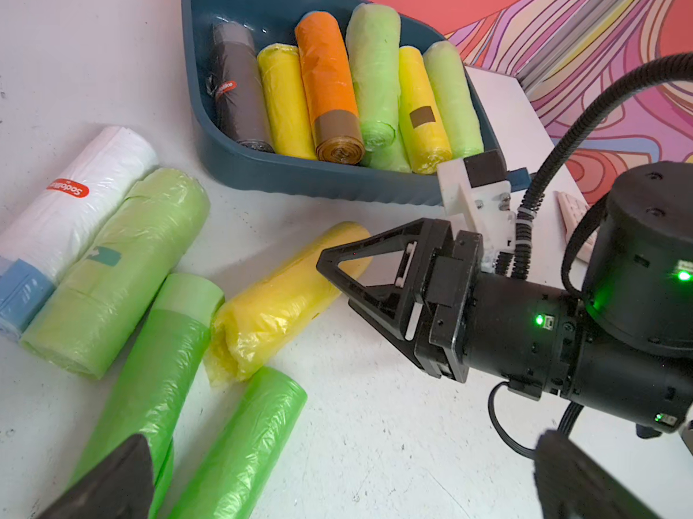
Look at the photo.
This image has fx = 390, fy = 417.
left/right shift for the pale green roll @ [125, 269] ... Left: 13 cm.
the white roll @ [70, 210] depth from viewpoint ... 25 cm.
sideways offset of the white roll @ [70, 210] from fingertips ... Left: 17 cm.
depth of the pale green roll @ [125, 269] ... 24 cm.
